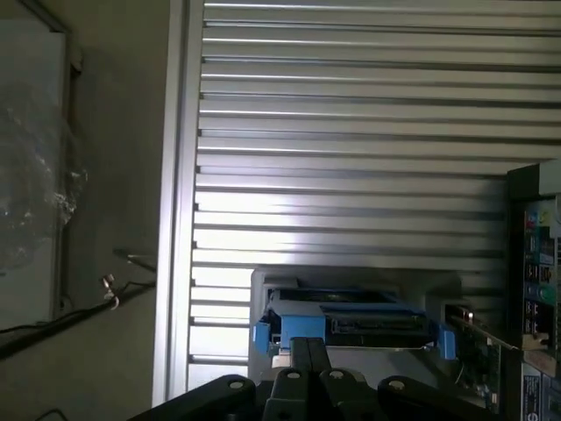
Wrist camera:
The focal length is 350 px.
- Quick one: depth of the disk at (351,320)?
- Its depth is about 20.7 centimeters.
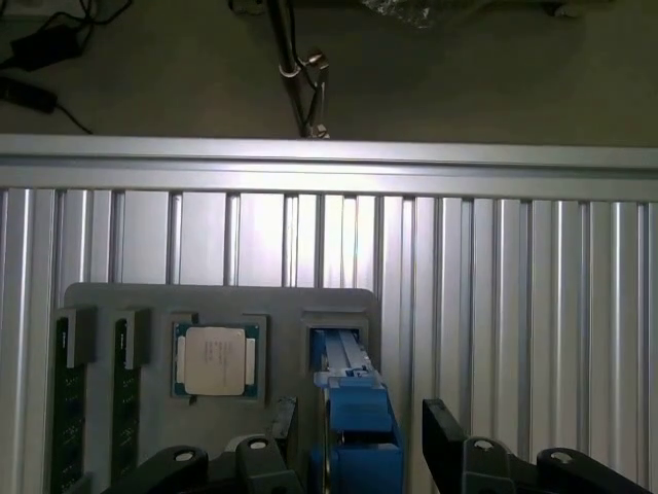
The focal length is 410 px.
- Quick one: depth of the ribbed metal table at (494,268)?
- Its depth is about 27.2 centimeters.
